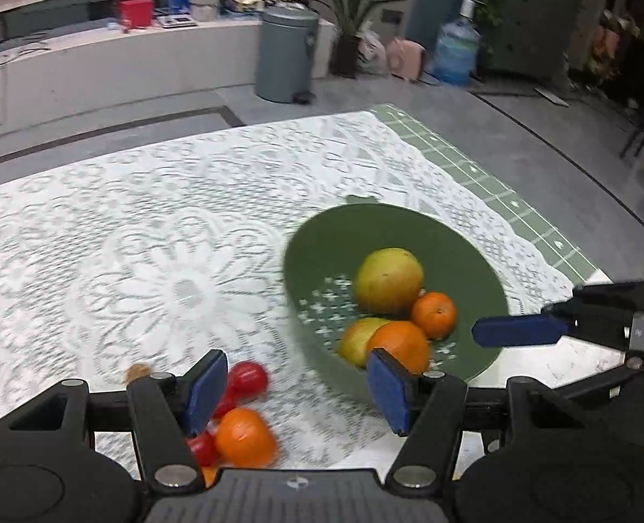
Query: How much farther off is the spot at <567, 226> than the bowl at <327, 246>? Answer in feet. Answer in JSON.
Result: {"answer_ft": 3.4}
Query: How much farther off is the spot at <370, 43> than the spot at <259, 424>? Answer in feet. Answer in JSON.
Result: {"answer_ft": 5.8}
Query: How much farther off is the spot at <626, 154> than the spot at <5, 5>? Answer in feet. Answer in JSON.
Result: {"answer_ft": 4.4}
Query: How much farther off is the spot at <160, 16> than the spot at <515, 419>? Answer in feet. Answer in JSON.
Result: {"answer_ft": 4.6}
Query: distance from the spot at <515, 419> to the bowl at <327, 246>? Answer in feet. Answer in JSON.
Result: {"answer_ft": 1.0}
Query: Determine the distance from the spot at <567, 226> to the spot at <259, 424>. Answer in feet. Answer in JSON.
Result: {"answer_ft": 5.1}
